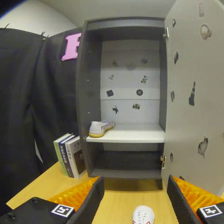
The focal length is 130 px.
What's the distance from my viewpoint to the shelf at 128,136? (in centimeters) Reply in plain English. Looking through the camera, the shelf at 128,136 is about 54.1 cm away.
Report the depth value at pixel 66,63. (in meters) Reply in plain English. Looking through the camera, pixel 66,63 is about 0.894 m away.
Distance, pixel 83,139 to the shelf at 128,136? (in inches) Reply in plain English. Between pixel 83,139 and the shelf at 128,136, the distance is 7.4 in.
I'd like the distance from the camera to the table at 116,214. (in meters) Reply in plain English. Measured from the camera, the table at 116,214 is 0.394 m away.
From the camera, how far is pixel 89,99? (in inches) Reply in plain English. The estimated depth of pixel 89,99 from the camera is 23.7 in.
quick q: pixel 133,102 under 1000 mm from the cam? Yes
